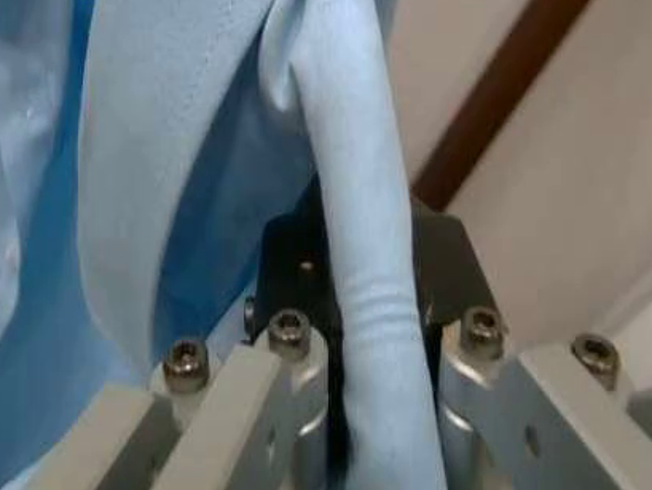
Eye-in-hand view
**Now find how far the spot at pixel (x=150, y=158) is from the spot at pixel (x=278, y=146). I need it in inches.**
about 1.2 inches

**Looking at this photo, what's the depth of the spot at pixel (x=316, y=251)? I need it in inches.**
about 4.5 inches

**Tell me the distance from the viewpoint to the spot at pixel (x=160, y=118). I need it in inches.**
about 4.6 inches

